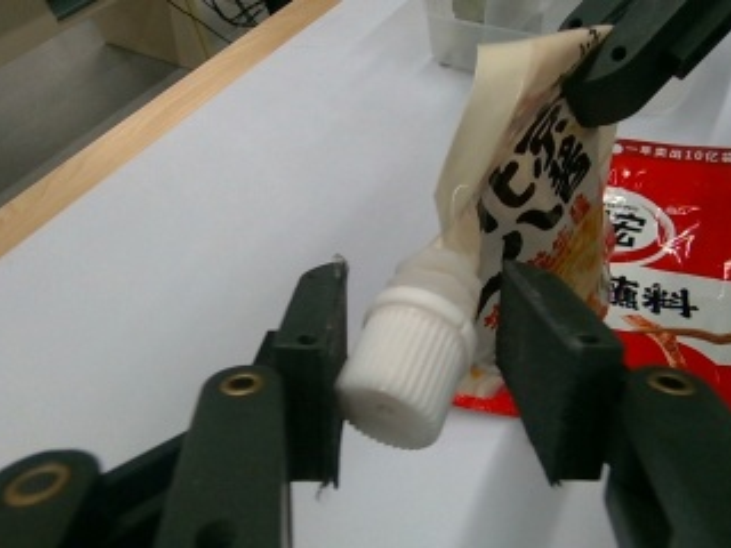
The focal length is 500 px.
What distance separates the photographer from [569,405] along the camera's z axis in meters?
0.072

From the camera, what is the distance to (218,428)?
0.209 feet

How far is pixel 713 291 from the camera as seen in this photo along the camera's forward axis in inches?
10.66

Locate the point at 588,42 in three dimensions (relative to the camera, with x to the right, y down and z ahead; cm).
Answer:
(4.7, -4.9, 10.3)

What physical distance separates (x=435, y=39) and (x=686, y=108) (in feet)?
0.698

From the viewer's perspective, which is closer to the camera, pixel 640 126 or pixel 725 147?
pixel 725 147

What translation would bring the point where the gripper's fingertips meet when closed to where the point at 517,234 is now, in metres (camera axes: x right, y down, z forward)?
(0.027, -0.018, 0.011)

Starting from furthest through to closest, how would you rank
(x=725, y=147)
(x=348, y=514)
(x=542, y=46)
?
(x=725, y=147) > (x=348, y=514) > (x=542, y=46)

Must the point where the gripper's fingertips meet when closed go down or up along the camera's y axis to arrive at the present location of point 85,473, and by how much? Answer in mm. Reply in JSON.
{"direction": "down", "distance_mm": 17}

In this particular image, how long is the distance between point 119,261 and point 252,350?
132mm

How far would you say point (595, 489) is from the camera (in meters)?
0.227

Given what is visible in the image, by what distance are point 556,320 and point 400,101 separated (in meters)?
0.386

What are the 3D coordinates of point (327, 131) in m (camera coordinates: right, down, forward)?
(-0.031, -0.119, 0.416)

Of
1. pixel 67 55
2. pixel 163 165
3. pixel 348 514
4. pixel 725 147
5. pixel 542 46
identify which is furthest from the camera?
pixel 67 55

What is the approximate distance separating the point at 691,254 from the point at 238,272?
28.0cm

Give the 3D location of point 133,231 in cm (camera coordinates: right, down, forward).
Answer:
(-17.2, -3.1, 36.9)

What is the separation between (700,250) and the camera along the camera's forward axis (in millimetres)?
289

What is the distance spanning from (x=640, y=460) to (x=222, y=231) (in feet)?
1.088

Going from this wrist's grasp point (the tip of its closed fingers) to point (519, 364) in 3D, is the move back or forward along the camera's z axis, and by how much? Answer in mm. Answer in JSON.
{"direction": "back", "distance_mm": 25}

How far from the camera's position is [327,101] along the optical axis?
1.449 ft

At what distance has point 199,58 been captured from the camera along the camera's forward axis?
162.9 centimetres

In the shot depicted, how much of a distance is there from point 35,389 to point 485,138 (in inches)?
12.32

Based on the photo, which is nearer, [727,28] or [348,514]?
[727,28]

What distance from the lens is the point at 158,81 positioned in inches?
65.70

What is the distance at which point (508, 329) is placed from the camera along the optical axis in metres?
0.094

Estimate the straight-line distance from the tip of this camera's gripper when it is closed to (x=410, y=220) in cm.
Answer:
23.4

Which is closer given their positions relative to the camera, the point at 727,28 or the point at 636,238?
the point at 727,28
